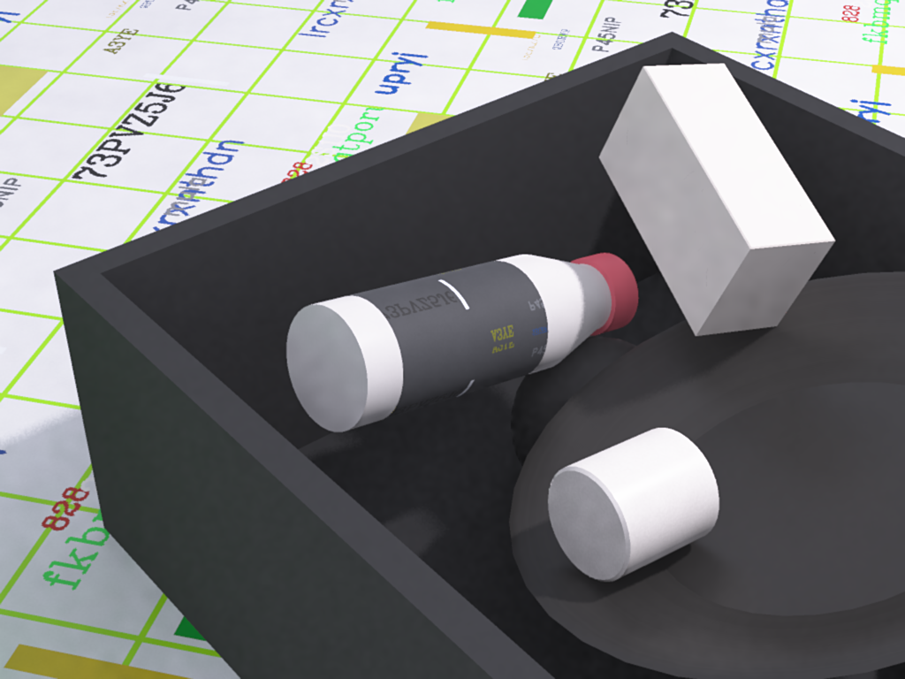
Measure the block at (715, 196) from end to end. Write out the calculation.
True size ≈ 10.4 cm
Edges: (645, 66), (781, 318)
Size in pixels = √((781 − 645)² + (318 − 66)²) = 286 px
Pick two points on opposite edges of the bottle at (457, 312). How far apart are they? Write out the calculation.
True size ≈ 4.2 cm
Edges: (445, 272), (480, 388)
Size in pixels = √((480 − 445)² + (388 − 272)²) = 121 px
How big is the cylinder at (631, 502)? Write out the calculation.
True size ≈ 5.3 cm
Edges: (557, 539), (708, 464)
Size in pixels = √((708 − 557)² + (539 − 464)²) = 169 px
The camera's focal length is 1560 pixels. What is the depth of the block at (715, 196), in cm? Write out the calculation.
Distance from the camera = focal length × true size / size in pixels = 1560 × 10.4 / 286 = 56.7 cm
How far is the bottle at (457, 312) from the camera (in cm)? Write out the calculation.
Distance from the camera = focal length × true size / size in pixels = 1560 × 4.2 / 121 = 54.1 cm
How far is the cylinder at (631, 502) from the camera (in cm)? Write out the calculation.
Distance from the camera = focal length × true size / size in pixels = 1560 × 5.3 / 169 = 48.9 cm
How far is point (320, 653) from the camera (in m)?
0.476
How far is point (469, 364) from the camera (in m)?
0.533
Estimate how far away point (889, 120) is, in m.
0.871
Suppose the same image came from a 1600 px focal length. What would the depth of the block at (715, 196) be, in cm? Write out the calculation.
Distance from the camera = focal length × true size / size in pixels = 1600 × 10.4 / 286 = 58.2 cm
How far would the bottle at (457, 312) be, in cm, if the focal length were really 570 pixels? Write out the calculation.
Distance from the camera = focal length × true size / size in pixels = 570 × 4.2 / 121 = 19.8 cm
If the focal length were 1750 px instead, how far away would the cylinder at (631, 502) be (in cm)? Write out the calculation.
Distance from the camera = focal length × true size / size in pixels = 1750 × 5.3 / 169 = 54.9 cm
